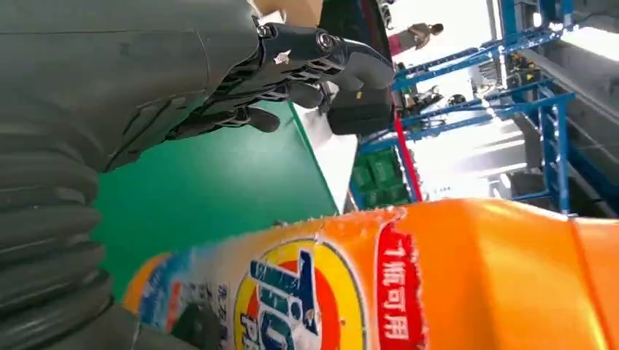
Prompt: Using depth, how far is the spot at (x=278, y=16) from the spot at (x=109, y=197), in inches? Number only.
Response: 23.2

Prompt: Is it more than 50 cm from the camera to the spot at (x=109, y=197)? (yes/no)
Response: no

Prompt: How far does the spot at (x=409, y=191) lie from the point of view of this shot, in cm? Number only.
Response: 226.5

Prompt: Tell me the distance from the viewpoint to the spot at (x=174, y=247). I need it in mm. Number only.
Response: 399

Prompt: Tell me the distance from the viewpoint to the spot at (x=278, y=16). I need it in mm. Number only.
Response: 740

